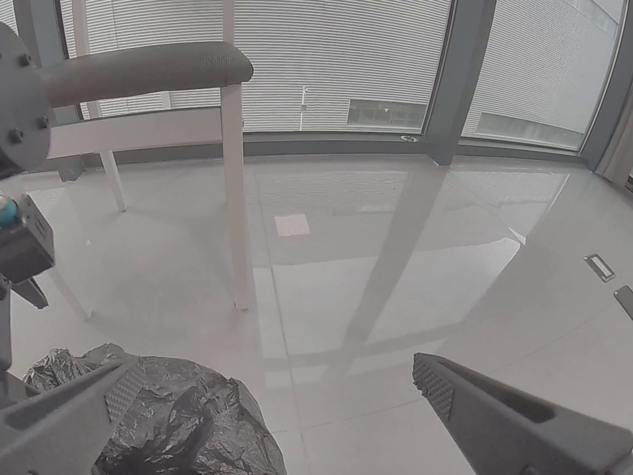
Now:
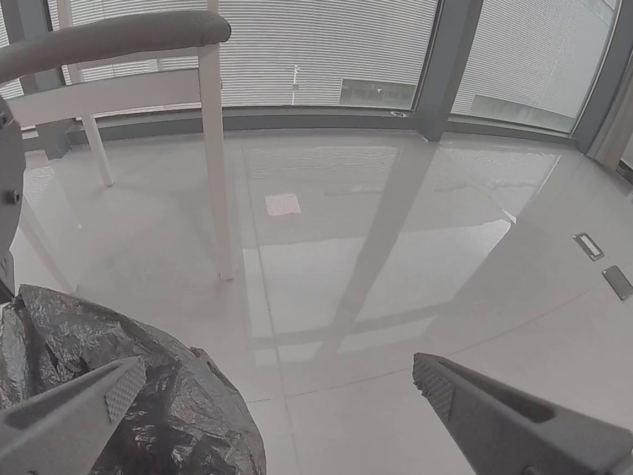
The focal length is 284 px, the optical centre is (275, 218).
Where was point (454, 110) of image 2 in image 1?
[465, 132]
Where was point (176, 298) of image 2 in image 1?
[191, 326]
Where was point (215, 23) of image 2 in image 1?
[238, 62]
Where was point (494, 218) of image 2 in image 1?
[502, 237]
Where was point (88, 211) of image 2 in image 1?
[101, 235]
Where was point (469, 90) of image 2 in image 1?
[477, 109]
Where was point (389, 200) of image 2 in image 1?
[400, 224]
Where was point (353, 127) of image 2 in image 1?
[362, 149]
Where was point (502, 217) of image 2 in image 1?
[511, 236]
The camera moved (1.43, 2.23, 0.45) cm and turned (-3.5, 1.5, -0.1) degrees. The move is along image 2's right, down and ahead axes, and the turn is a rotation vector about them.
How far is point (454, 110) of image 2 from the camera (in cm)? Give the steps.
Same point in image 1: (465, 132)
Lens distortion: too large to triangulate
Estimated depth ≈ 117.7 cm
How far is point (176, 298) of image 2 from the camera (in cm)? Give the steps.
Same point in image 1: (191, 326)
Lens distortion: too large to triangulate
Estimated depth ≈ 51.6 cm
